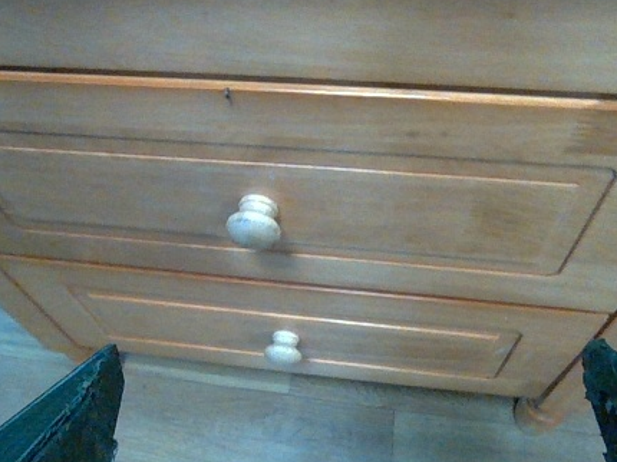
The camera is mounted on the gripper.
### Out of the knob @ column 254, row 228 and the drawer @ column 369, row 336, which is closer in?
knob

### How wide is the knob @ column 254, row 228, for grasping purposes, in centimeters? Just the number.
2.3

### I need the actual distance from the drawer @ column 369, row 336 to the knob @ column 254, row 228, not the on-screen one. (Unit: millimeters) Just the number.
154

